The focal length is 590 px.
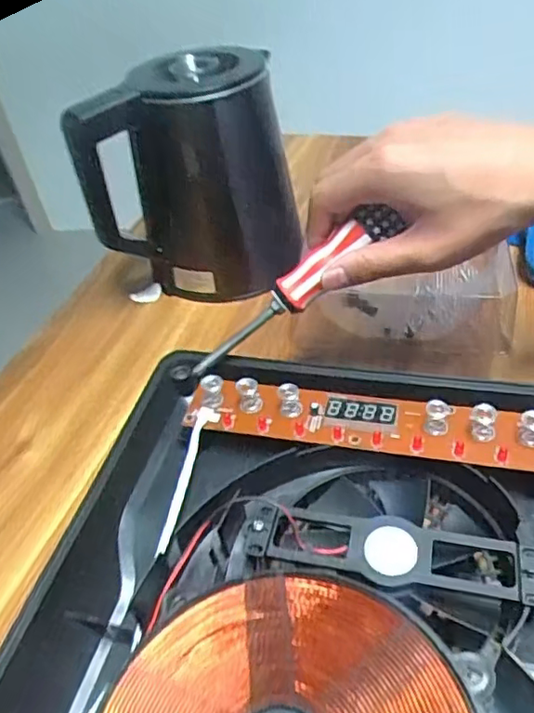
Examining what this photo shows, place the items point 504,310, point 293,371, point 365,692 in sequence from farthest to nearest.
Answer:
point 504,310
point 293,371
point 365,692

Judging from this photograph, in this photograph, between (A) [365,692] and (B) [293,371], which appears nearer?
(A) [365,692]

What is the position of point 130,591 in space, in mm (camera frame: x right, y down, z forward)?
(-73, 125, 316)

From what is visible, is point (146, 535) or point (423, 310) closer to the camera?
point (146, 535)

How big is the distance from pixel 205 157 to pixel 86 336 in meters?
0.187

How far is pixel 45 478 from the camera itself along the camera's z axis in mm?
408

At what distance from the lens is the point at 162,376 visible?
405mm

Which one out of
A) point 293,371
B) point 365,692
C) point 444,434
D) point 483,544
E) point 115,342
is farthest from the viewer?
point 115,342

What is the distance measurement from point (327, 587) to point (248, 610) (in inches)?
1.49

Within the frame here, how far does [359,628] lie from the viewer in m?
0.258

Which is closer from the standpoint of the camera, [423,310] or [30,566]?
[30,566]

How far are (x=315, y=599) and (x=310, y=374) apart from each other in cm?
14.5

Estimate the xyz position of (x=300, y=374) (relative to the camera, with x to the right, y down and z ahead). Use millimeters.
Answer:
(21, 11, 376)

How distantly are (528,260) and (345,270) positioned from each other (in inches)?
8.84

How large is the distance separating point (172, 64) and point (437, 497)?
0.392 metres

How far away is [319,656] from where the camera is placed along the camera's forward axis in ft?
0.826

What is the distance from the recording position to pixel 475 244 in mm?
319

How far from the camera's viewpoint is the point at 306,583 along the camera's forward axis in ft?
0.911

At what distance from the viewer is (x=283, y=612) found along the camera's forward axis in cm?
26.9

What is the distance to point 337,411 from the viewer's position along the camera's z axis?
34.5 centimetres

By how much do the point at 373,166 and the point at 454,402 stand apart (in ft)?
0.471

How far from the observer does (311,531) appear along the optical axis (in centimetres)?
30.5

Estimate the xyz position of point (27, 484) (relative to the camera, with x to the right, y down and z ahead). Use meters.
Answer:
(-0.163, 0.087, 0.406)
